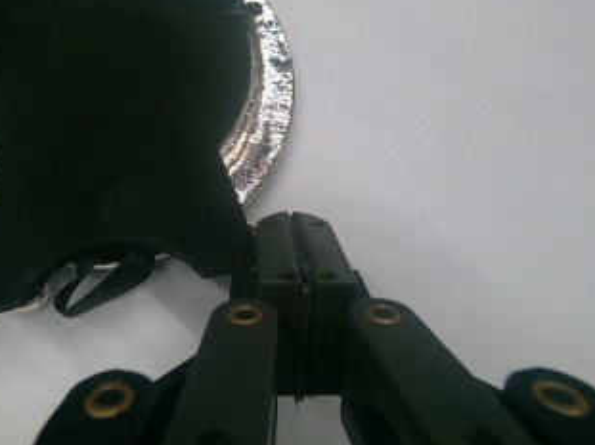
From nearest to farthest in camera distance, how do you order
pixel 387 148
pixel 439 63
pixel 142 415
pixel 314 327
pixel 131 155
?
1. pixel 142 415
2. pixel 314 327
3. pixel 131 155
4. pixel 387 148
5. pixel 439 63

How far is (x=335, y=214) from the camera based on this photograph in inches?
5.09

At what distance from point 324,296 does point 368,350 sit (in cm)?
1.4

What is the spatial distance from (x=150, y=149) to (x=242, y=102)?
4.2cm

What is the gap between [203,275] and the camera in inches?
3.53

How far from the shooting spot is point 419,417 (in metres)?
0.049

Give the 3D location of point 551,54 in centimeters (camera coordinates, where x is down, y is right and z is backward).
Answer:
(-7.1, 10.6, -18.5)

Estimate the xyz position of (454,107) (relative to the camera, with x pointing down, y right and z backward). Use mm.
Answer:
(-43, 58, -161)

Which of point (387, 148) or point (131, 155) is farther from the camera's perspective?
point (387, 148)

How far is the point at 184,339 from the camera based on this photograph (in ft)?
0.340

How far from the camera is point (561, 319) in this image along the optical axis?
0.122 metres

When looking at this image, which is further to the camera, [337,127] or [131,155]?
[337,127]

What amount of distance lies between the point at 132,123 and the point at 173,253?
51mm

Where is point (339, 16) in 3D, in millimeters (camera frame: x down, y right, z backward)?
(-89, 18, -181)

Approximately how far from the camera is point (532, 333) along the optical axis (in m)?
0.119

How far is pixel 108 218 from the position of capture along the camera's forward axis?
100mm

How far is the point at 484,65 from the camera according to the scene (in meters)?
0.176

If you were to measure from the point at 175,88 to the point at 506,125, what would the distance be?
0.119 metres

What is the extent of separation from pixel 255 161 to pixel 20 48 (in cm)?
8.7

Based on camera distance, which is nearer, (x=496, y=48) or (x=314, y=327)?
(x=314, y=327)

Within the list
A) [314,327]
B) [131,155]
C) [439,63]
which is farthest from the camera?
[439,63]

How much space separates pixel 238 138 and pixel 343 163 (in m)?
0.036

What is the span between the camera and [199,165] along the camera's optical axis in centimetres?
10.0
